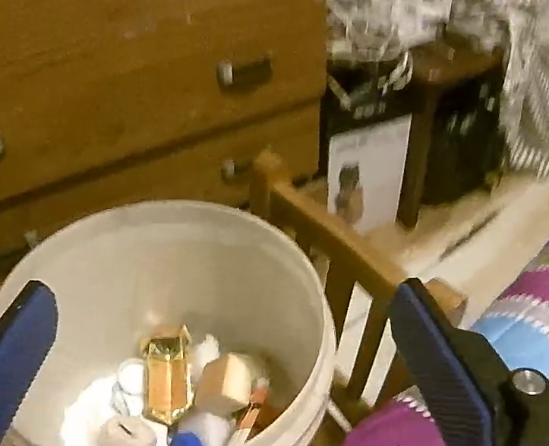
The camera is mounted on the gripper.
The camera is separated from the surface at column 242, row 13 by 648 mm.
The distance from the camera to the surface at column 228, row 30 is 648 mm.
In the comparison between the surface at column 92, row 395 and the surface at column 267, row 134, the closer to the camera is the surface at column 92, row 395.
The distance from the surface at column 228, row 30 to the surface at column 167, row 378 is 494 mm.
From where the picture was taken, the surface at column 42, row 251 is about 335 mm away.
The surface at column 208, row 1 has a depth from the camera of 609 mm.
